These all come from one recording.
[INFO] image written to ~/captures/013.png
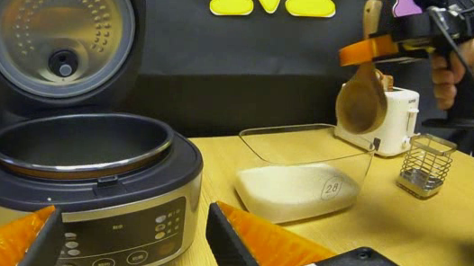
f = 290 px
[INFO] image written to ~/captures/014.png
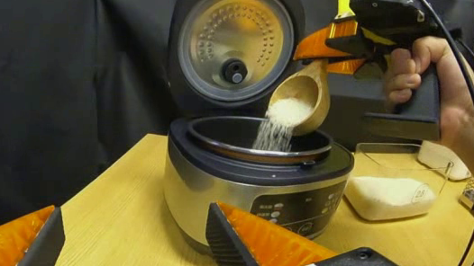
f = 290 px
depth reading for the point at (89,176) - 84.3 centimetres
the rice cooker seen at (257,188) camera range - 24.4 centimetres
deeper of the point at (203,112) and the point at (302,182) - the point at (203,112)
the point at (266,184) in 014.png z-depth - 24.5 centimetres
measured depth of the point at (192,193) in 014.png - 27.3 centimetres
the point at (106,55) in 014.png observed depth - 76.3 centimetres
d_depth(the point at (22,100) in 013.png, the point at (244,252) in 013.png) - 15.6 centimetres
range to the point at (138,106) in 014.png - 82.0 centimetres
